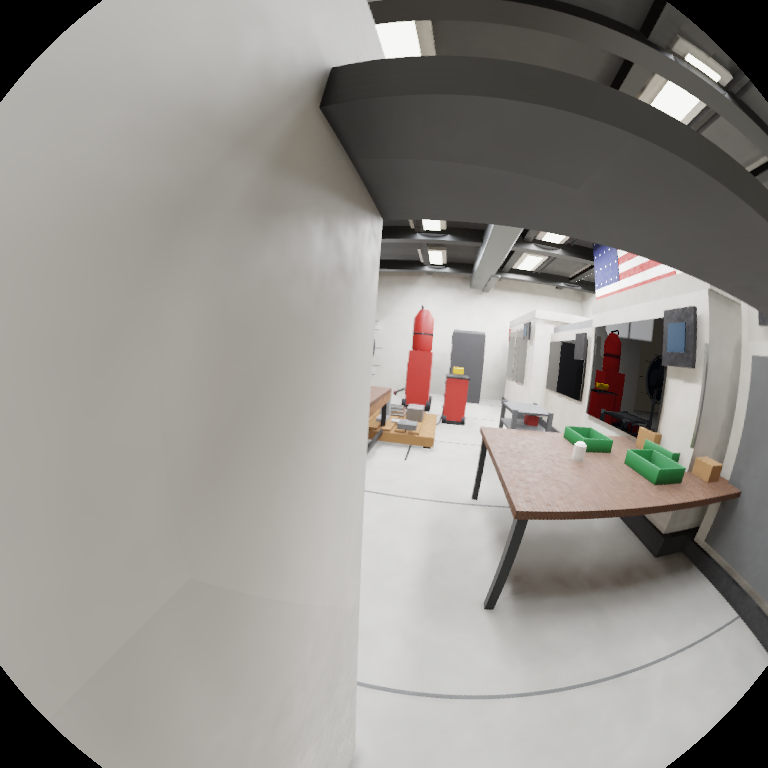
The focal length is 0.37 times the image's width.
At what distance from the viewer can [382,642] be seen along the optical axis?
3.523 ft

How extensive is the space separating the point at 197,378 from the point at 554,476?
1937 millimetres

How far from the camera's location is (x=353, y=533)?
0.791 feet

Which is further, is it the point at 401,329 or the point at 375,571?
the point at 401,329

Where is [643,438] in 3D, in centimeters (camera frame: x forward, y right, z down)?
(190.9, 247.4, 52.0)

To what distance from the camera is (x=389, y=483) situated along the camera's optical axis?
120.27 inches

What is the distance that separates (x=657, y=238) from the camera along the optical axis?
0.141 meters

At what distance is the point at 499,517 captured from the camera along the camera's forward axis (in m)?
2.367

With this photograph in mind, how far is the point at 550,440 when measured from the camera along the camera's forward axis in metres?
2.289

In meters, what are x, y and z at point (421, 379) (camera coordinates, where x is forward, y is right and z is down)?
(6.911, 0.908, -0.109)

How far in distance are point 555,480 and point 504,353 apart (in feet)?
27.772

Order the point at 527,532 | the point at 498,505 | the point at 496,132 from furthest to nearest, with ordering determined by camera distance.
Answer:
1. the point at 498,505
2. the point at 527,532
3. the point at 496,132

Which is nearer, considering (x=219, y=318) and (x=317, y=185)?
(x=219, y=318)

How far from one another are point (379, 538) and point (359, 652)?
106.9 centimetres

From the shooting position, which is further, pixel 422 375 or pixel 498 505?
pixel 422 375

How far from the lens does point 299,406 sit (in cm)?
12.8

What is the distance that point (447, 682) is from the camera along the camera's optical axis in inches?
31.59

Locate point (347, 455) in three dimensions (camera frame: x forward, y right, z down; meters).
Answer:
(0.207, -0.027, 0.053)

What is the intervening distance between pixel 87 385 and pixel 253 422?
0.062 meters

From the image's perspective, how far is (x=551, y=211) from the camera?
6.66 inches

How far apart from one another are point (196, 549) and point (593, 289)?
1028.2 cm

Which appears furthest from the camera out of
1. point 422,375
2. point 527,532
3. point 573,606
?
point 422,375

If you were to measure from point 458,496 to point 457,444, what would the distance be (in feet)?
5.881
